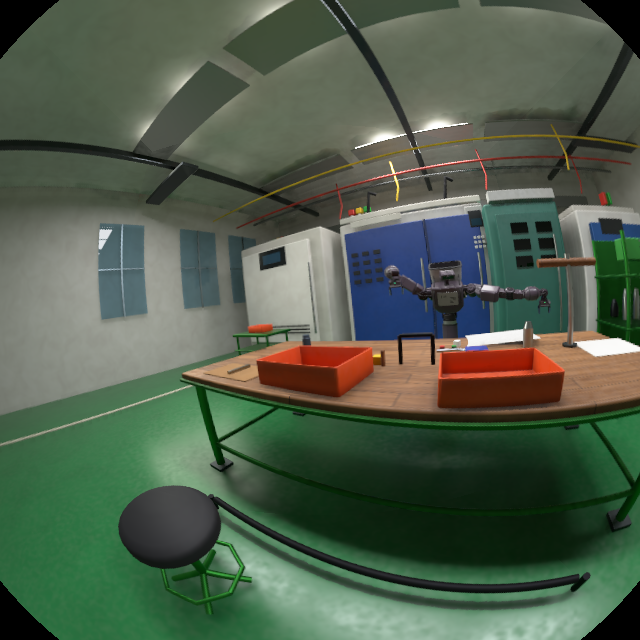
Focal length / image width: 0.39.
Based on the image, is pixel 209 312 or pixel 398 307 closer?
pixel 398 307

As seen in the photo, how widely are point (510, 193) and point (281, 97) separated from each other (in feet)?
12.05

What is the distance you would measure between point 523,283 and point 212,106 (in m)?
4.98

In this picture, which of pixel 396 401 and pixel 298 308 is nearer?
pixel 396 401

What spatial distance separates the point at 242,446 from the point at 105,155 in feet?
14.75

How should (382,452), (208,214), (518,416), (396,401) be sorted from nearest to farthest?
(518,416), (396,401), (382,452), (208,214)

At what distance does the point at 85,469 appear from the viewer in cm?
118.5

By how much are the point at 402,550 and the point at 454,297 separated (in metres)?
2.02

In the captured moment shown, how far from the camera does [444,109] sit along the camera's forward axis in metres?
2.71

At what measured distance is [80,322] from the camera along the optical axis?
3221 millimetres

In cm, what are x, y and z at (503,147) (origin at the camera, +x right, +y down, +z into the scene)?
(400.7, -376.7, 343.8)

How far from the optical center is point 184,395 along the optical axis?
10.674ft

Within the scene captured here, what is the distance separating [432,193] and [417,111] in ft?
10.82

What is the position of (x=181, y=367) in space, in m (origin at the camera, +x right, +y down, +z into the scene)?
(-3.248, 1.114, 5.145)

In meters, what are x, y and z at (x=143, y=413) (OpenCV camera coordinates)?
(-2.316, 1.227, 2.532)

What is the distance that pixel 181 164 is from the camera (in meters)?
3.10

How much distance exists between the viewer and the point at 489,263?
3423 millimetres

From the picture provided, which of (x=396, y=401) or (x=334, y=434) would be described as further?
(x=334, y=434)

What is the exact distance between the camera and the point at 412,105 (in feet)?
8.99

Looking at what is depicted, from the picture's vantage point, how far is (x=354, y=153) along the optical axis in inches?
158.66

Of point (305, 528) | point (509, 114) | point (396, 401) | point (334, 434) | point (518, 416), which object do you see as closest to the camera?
point (518, 416)

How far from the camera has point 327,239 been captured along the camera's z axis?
4.75m

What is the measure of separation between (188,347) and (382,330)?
449.8 cm
